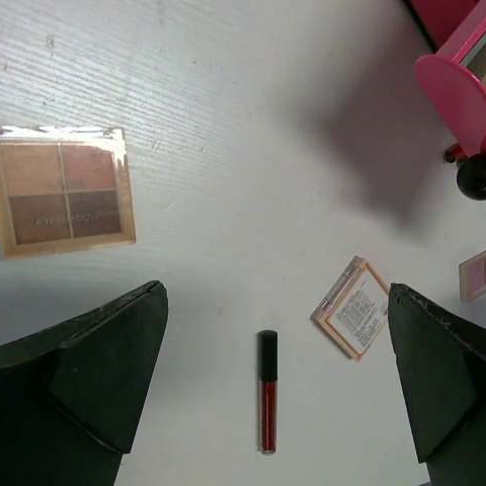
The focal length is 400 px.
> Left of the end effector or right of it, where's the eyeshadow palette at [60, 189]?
Left.
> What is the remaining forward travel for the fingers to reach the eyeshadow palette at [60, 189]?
Around 7.8 centimeters.
